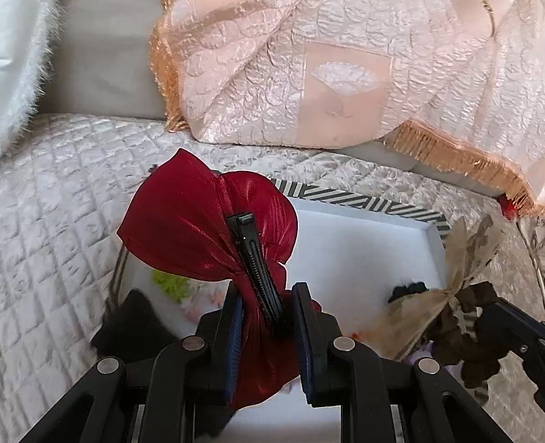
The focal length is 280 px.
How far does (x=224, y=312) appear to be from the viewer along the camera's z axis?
0.315 feet

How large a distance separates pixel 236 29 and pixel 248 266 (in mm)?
260

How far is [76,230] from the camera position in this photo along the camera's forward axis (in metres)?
0.23

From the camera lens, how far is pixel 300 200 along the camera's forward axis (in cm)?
28.2

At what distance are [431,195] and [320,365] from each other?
0.39m

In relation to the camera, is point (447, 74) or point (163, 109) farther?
point (163, 109)

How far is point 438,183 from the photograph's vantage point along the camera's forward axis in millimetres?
408

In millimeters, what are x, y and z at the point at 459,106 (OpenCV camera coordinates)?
(248, -152, 289)

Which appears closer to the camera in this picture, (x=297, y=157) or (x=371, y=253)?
(x=371, y=253)

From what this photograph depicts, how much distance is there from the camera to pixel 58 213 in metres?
0.23

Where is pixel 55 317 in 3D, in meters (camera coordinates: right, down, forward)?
(-0.183, 0.081, 0.176)

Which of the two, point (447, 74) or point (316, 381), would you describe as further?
point (447, 74)

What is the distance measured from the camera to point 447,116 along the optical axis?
0.30 m

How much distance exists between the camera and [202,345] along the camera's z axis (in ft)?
0.25

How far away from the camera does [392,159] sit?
381 millimetres

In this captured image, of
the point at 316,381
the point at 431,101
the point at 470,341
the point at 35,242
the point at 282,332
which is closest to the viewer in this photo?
the point at 316,381

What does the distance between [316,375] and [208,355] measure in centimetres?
3.2

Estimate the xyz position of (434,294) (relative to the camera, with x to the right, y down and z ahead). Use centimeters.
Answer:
(10.0, 4.4, 14.9)

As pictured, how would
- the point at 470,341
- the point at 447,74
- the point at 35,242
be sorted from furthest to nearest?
1. the point at 447,74
2. the point at 35,242
3. the point at 470,341

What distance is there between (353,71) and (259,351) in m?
0.30

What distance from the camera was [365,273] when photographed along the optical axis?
0.870 ft

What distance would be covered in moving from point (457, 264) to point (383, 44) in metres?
0.25

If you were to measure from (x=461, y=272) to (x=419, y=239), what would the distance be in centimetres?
18.1
